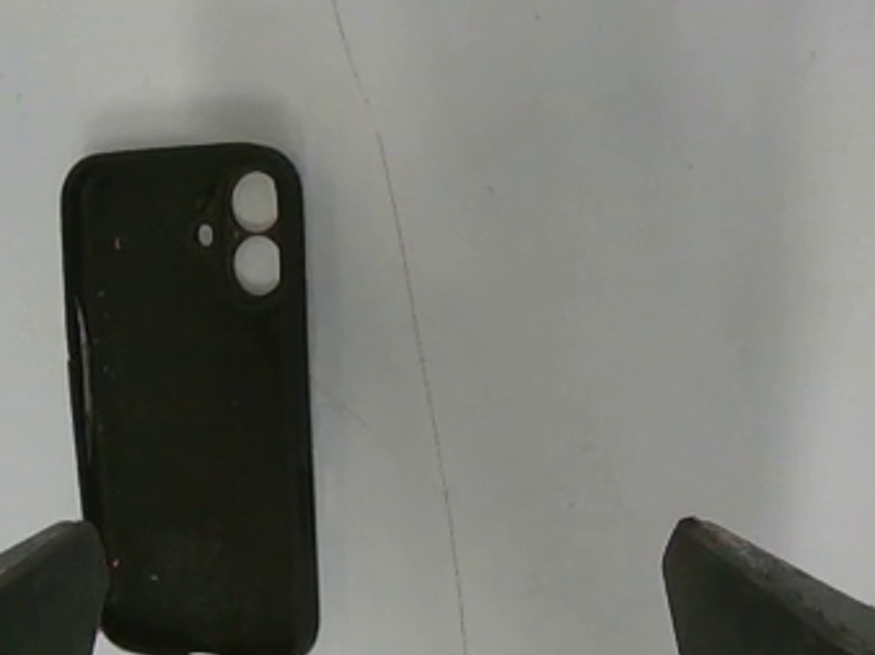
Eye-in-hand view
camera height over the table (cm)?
25.3
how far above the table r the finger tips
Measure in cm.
12.1
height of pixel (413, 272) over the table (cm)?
0.0
